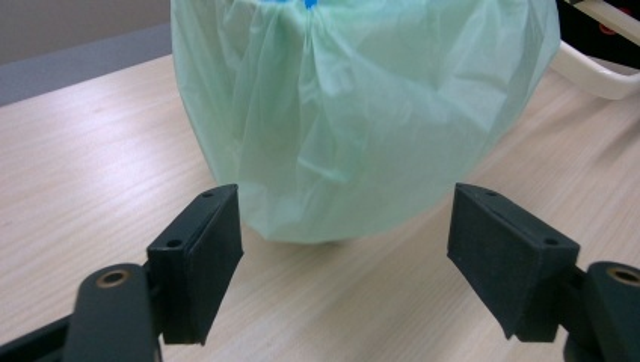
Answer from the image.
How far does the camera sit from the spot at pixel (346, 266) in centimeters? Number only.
21.0

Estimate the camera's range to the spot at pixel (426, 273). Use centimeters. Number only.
20.5

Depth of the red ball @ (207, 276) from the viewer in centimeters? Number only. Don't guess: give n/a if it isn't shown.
n/a

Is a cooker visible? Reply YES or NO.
NO

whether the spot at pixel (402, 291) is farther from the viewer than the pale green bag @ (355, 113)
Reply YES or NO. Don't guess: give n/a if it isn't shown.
YES

